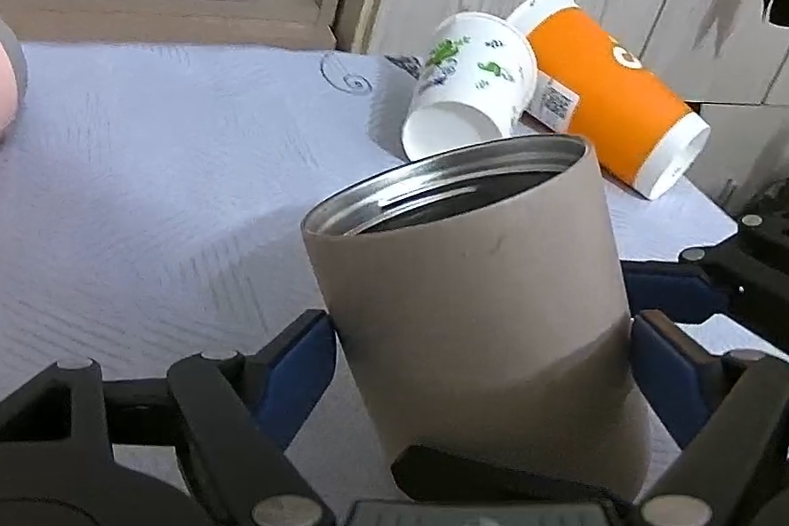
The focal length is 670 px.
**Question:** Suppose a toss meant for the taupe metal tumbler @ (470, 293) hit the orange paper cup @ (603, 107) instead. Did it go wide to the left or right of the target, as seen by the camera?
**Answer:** right

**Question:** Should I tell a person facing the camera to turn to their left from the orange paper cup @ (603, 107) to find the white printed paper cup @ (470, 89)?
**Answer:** no

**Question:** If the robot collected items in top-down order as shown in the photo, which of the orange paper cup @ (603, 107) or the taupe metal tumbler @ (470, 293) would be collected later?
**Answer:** the taupe metal tumbler

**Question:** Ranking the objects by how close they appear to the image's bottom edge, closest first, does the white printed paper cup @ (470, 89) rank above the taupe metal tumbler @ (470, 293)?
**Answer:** no

